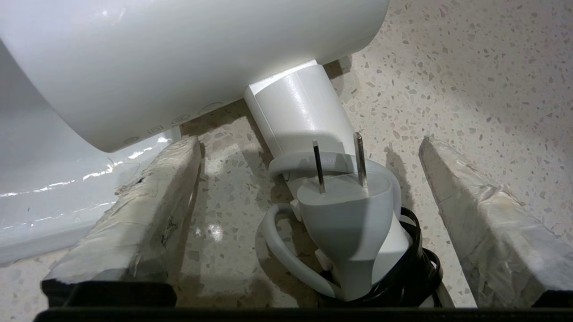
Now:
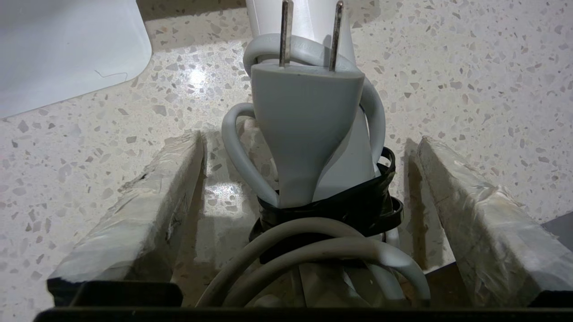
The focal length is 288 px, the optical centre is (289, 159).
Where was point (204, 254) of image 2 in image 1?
out of view
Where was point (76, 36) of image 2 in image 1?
[125, 178]
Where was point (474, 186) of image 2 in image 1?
on the gripper
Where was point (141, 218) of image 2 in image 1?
on the gripper
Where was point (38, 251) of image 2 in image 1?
out of view
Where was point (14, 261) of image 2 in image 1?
out of view
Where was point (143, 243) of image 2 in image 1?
on the gripper
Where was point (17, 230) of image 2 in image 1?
out of view
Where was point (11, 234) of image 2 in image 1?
out of view
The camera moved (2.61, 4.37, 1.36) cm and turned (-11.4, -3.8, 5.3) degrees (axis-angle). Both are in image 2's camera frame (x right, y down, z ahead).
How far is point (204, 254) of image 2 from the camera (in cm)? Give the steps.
Same point in image 1: out of view, so can't triangulate
Depth ≈ 13.2 cm
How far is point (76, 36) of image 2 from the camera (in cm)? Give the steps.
Same point in image 1: (125, 178)
Lens distortion: small
With the camera's turn undone = (125, 178) rotated by (11.4, 3.8, -5.3) degrees = (149, 135)
Shift in y = 135 - 36 = 99 px
Pixels from centre = 135 - 159 = -24 px
Depth = (focal length × move down - pixels from centre × move ahead) / shift = (288 × 4.37 - (-24) × 1.36) / 99 = (1258.56 - (-32.64)) / 99 = 1291.2 / 99 = 13.0 cm
